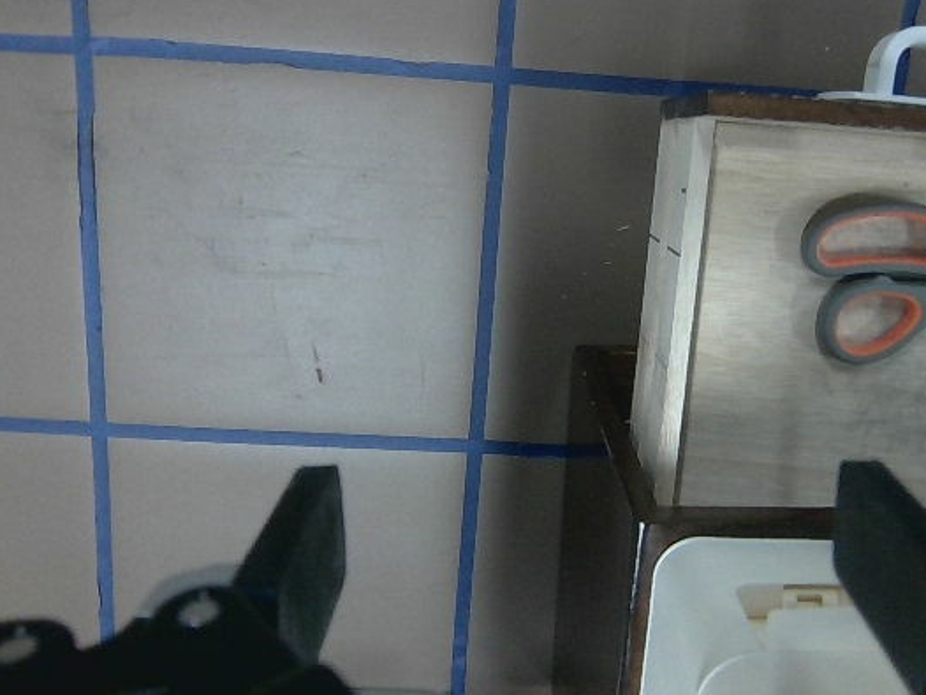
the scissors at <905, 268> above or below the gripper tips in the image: Above
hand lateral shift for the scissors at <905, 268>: Right by 16 centimetres
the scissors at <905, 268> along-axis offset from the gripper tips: 24 centimetres
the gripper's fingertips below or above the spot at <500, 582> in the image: Above
